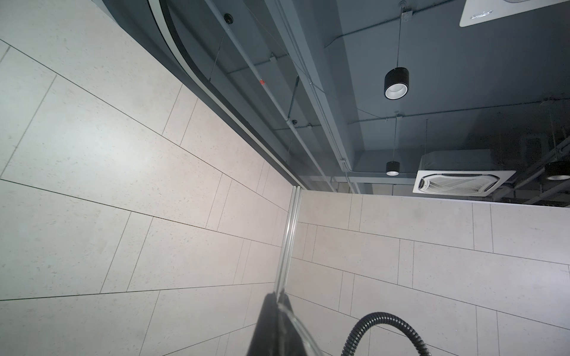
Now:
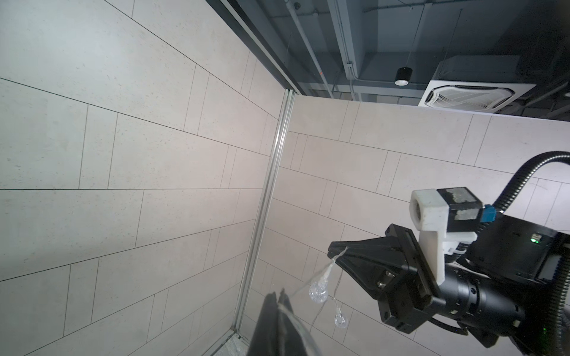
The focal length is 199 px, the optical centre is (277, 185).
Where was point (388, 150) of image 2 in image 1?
[400, 238]
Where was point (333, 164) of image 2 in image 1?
[347, 254]
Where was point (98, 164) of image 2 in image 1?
[124, 266]
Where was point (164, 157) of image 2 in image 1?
[184, 255]
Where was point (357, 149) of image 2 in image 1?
[368, 238]
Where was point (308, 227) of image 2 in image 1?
[328, 331]
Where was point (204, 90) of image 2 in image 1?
[227, 192]
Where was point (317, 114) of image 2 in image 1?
[324, 205]
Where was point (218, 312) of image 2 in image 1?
out of view
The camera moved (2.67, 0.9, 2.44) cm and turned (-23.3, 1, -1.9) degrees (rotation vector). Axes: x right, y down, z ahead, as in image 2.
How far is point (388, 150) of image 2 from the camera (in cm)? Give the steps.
In image 1: (400, 238)
Lens distortion: small
With the camera's turn undone = (400, 238) rotated by (23.3, -1, 1.9) degrees = (392, 159)
Parallax in y = 159 − 150 = 9 px, too small to triangulate
Depth ≈ 63.6 cm
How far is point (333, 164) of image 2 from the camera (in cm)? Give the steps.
In image 1: (347, 254)
Lens distortion: small
With the camera's turn undone = (347, 254) rotated by (23.3, -1, 1.9) degrees = (339, 172)
Parallax in y = 172 − 164 = 8 px, too small to triangulate
Depth ≈ 70.8 cm
